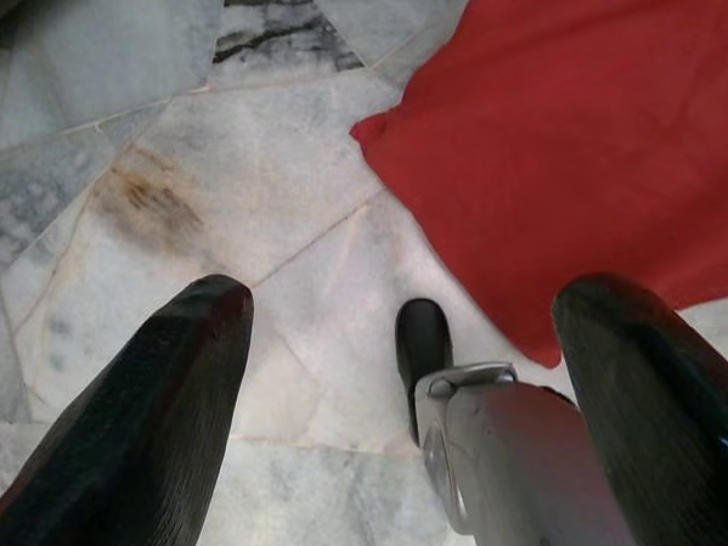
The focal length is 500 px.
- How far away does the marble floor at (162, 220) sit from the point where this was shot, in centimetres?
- ~66.7 centimetres
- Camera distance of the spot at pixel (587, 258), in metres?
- ~0.427 metres
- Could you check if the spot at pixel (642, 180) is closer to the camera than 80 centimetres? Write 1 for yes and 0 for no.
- 1
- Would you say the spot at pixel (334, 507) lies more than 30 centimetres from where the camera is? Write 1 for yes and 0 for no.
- 1
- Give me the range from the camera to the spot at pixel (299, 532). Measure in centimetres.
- ~64.9 centimetres
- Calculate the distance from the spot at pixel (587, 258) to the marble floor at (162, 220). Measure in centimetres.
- ~53.2 centimetres
